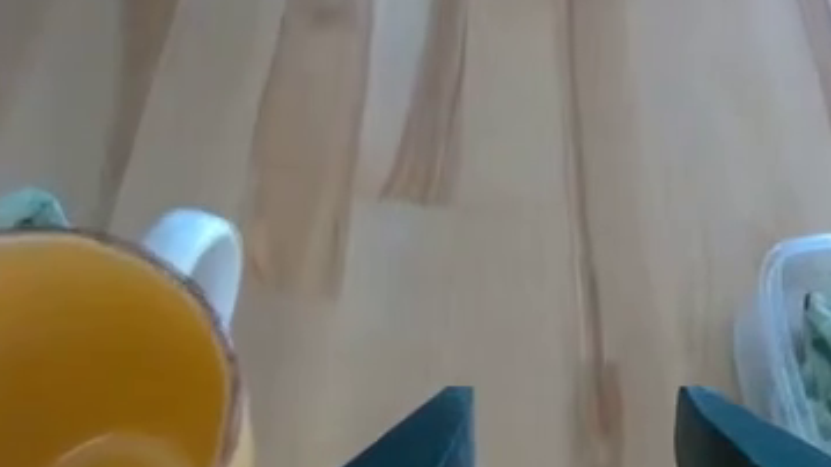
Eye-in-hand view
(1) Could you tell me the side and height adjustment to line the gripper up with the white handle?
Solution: Before approaching the white handle, the arm must first move 9.6 centimetres to the left and 0.2 centimetres up.
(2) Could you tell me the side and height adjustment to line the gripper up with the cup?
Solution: Before approaching the cup, the arm must first move 14.8 centimetres to the left and 5.0 centimetres down.
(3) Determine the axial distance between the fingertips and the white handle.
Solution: The fingertips would come level with the white handle after a forward move of 9.3 centimetres.
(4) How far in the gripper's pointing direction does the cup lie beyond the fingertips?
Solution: The approach depth from the fingertips to the cup is about 8.4 centimetres.
